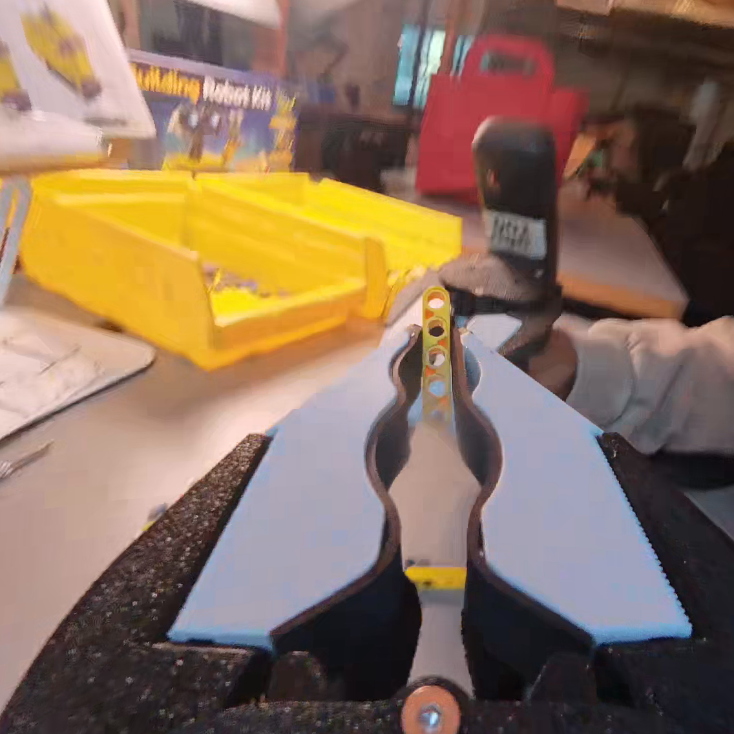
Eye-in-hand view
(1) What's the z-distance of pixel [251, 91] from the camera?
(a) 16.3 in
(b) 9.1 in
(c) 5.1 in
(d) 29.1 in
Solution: d
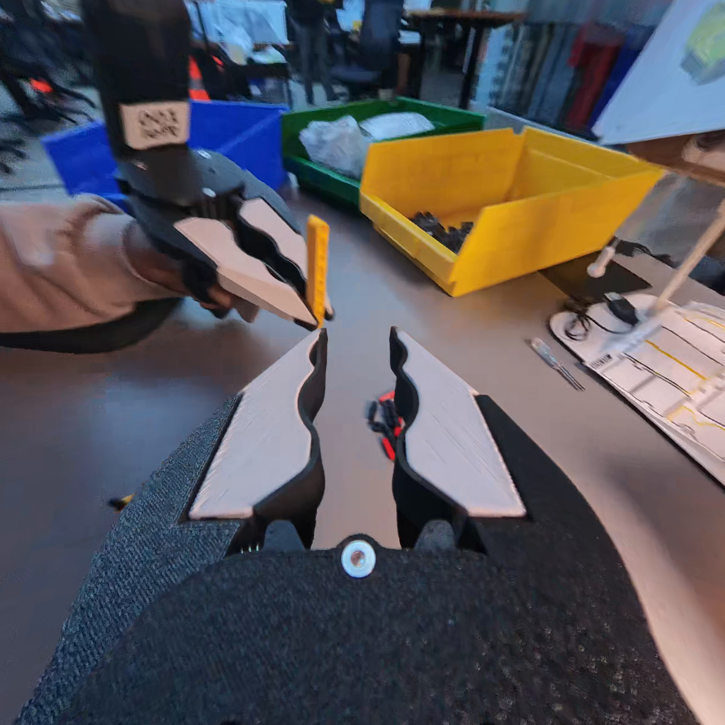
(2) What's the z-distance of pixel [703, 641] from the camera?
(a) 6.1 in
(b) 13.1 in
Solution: a
